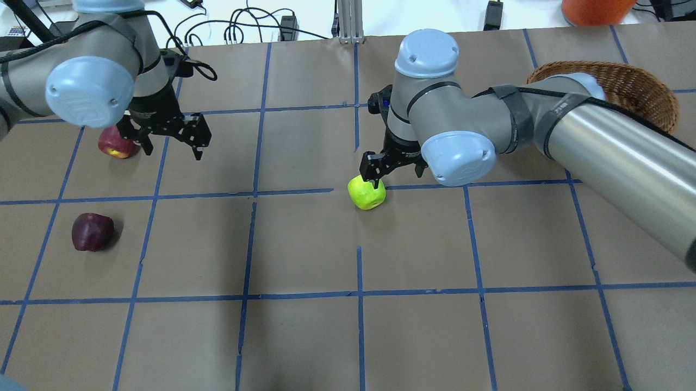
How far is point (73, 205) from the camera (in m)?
0.908
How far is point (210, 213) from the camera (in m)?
0.876
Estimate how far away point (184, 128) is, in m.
0.649
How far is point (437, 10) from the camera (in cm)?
121.3
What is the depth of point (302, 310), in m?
0.776
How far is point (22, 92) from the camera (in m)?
0.410
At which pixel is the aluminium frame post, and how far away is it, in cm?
(350, 31), 103.5 cm
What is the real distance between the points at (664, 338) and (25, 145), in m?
1.524
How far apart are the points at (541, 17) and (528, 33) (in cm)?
19.0
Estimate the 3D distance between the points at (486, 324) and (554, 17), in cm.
97.9
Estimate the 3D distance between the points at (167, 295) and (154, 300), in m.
0.031
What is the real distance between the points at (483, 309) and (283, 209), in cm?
47.6
